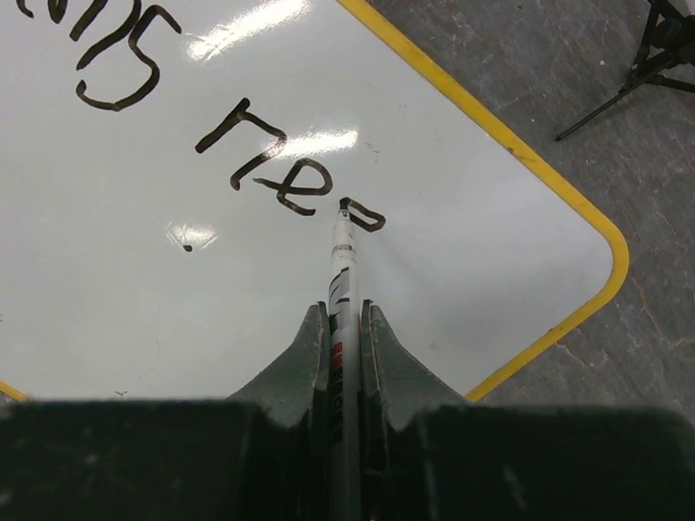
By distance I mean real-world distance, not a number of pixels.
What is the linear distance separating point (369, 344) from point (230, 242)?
0.114m

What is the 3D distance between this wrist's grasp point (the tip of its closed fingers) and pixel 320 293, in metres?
0.054

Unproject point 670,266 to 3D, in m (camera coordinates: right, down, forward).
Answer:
(0.303, 0.006, 0.433)

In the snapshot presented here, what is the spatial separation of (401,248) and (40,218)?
16.4 centimetres

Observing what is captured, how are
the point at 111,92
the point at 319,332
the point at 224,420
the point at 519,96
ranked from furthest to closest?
the point at 519,96 > the point at 111,92 > the point at 319,332 > the point at 224,420

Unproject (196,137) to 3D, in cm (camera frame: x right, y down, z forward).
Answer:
(-5.9, -4.8, 18.3)

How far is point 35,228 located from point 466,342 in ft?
0.669

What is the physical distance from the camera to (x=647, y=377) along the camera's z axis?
1.382 ft

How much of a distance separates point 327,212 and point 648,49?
0.393 meters

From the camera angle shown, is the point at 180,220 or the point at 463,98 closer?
the point at 463,98

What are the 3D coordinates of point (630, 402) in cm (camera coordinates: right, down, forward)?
(25.5, 12.8, 41.5)

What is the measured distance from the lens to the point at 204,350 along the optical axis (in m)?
0.230

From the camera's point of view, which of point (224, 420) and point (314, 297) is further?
point (314, 297)

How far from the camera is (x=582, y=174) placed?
41.2 centimetres

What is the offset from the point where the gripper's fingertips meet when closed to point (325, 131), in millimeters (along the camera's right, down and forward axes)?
(-9, -65, 23)

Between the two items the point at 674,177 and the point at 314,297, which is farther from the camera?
the point at 674,177

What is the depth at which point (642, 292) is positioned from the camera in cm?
42.3

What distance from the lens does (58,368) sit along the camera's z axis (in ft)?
0.846

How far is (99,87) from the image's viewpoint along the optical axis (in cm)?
18.1

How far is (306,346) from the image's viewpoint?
10.3cm

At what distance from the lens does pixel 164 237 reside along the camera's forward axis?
20.6 cm

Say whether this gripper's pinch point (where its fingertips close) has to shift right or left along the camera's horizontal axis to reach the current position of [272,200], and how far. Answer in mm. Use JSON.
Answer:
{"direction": "left", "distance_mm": 31}

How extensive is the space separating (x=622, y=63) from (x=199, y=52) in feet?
1.370

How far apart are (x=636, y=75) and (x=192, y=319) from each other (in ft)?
1.410

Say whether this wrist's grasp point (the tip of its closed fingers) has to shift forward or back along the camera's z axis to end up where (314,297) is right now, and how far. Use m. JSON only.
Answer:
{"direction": "forward", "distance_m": 0.054}

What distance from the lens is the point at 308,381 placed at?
84mm

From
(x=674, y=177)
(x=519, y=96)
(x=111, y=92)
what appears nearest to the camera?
(x=111, y=92)
